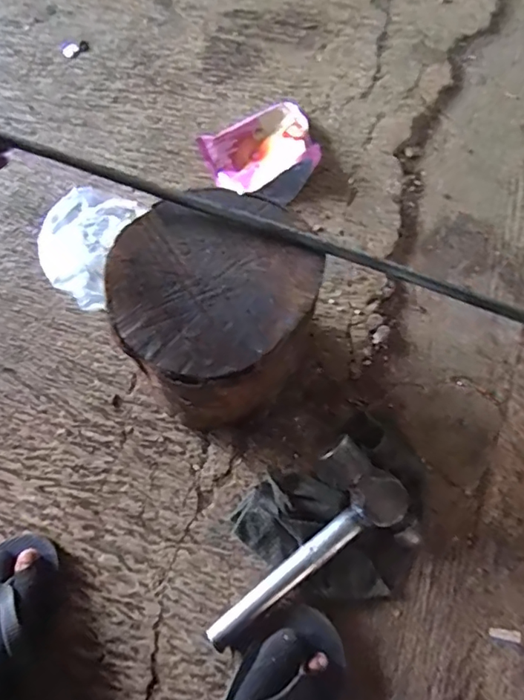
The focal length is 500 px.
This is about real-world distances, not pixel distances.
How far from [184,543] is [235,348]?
0.876ft

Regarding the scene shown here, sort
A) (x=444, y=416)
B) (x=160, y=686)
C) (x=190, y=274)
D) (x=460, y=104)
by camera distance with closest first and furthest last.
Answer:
(x=190, y=274), (x=160, y=686), (x=444, y=416), (x=460, y=104)

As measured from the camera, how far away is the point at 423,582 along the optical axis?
1.787 ft

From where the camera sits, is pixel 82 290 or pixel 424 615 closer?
pixel 424 615

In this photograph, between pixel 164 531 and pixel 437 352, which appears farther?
pixel 437 352

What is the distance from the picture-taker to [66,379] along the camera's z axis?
642 mm

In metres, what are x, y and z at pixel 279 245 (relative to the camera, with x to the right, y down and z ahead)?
(0.016, -0.094, 0.455)

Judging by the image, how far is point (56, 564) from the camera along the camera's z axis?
55.5cm

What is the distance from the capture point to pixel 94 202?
71.9 cm

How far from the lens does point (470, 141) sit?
0.731 meters

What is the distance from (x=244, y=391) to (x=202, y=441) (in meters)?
0.136

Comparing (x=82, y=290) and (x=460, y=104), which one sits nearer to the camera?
(x=82, y=290)

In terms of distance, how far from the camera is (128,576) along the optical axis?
22.02 inches

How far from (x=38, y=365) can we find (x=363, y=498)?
43.6 cm

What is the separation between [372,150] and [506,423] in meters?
0.414

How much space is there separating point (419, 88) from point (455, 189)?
17.8cm

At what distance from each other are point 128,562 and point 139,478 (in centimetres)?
9.1

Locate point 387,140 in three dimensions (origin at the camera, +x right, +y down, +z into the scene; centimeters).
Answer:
(18.1, -30.3, 72.8)

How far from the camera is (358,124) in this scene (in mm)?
737

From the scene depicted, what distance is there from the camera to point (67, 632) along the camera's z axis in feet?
1.754

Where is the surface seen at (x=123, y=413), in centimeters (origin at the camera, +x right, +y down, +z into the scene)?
(-17.1, 7.8, 62.1)

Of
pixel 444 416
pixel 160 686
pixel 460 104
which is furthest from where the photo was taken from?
pixel 460 104

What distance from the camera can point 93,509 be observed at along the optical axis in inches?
23.07
